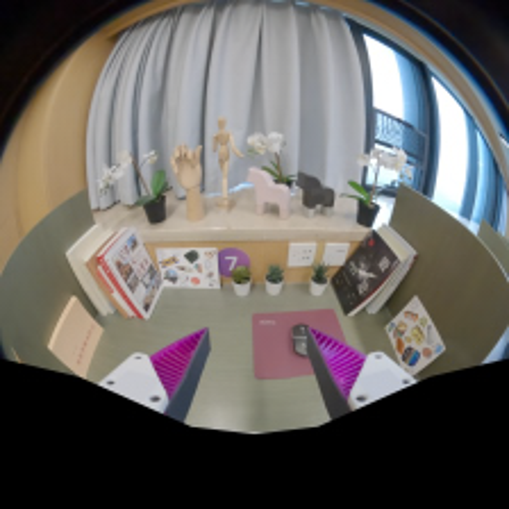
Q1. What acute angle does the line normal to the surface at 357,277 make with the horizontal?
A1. Roughly 26°.

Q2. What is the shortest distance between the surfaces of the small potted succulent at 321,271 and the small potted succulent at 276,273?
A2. Roughly 8.6 cm.

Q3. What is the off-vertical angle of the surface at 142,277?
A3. Roughly 13°.

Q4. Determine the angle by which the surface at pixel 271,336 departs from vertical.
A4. Roughly 90°.

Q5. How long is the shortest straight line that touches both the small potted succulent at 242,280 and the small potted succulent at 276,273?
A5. Roughly 4.5 cm.

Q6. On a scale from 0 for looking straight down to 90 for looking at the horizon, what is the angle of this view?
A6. Roughly 56°.

